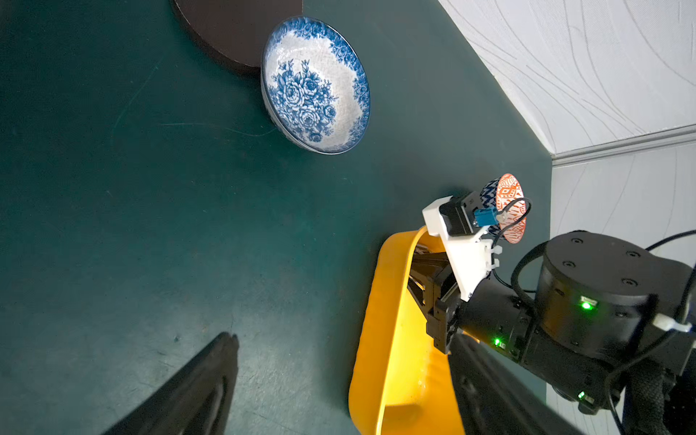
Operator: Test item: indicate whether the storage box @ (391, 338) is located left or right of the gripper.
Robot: I'd say right.
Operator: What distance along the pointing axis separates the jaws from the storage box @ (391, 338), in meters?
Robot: 0.097 m ahead.
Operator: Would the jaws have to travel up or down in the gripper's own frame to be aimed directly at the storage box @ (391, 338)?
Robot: Go down.
